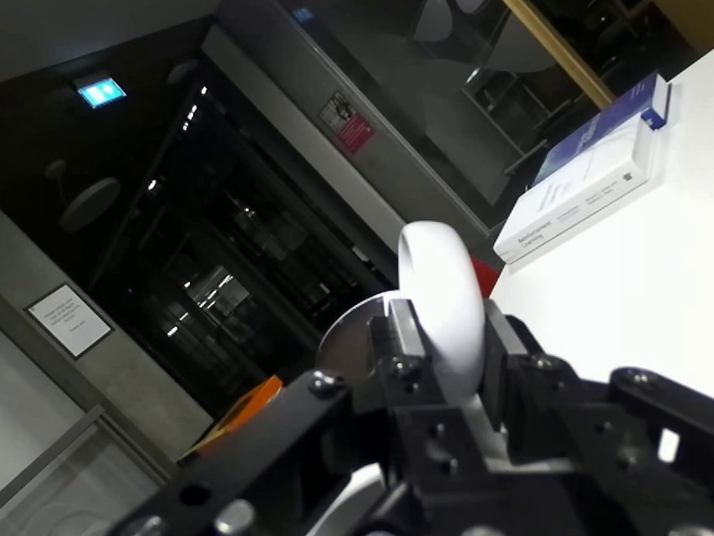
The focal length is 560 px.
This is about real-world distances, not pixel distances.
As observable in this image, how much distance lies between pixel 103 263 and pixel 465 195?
4158mm

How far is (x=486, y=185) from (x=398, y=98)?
1057 mm

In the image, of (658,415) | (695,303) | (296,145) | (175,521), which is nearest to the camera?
(175,521)

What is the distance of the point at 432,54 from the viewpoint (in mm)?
4250

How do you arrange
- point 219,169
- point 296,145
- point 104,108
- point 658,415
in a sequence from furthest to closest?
point 219,169
point 296,145
point 104,108
point 658,415

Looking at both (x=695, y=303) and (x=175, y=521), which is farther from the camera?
(x=695, y=303)

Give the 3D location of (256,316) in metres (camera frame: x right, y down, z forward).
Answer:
(-1.147, 0.547, 6.294)

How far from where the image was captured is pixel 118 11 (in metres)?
3.41

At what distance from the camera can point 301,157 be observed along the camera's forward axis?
4954mm

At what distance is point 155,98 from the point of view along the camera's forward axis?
467.6cm

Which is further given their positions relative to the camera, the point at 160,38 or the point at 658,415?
the point at 160,38

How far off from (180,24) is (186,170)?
1.84 m

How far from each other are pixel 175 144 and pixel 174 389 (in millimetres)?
3661

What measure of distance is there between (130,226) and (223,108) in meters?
2.05

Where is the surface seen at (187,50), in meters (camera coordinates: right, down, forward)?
(-1.377, -1.771, 4.504)

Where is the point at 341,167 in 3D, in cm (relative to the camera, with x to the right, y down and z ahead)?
(-13.0, -84.6, 470.9)

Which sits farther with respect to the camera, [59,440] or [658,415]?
[59,440]

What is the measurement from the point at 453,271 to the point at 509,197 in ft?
16.05

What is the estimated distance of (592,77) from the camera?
11.937ft

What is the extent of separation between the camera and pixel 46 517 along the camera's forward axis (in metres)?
2.15

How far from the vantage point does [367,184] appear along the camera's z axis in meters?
4.69

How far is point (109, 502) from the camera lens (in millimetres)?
2317

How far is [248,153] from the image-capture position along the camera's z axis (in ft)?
17.15
